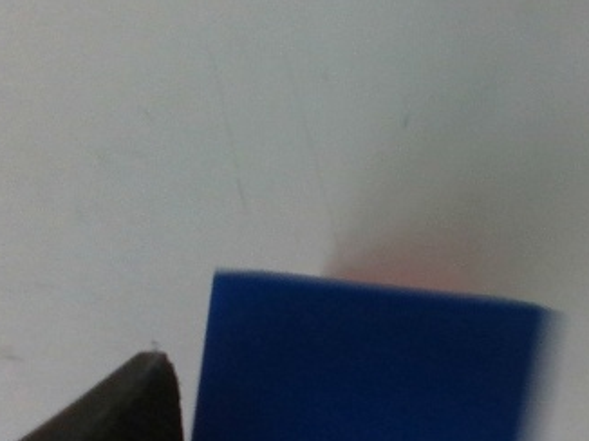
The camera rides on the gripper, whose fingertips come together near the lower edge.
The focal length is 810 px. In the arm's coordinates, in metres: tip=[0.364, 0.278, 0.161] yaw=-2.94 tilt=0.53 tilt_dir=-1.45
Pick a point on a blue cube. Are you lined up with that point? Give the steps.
Blue cube: at (365, 411)
Going straight down, the gripper lands at: (410, 421)
Error right in the picture ≈ -0.007 m
Error up in the picture ≈ 0.001 m
Picture right, in the arm's axes = (cos(yaw), sin(yaw)) = (cos(-2.94), sin(-2.94)) = (-0.980, -0.200)
Picture up, in the arm's axes = (-sin(yaw), cos(yaw)) = (0.200, -0.980)
Move = error right × picture right + error up × picture up = -0.007 × (-0.980, -0.200) + 0.001 × (0.200, -0.980) = (0.007, 0.000) m
Goal = tip + move = (0.364, 0.278) + (0.007, 0.000) = (0.371, 0.278) m
Distance to move = √(0.007² + 0.000²) = 0.007 m
Lined up (within 0.02 m)? 0.007 < 0.02, so yes
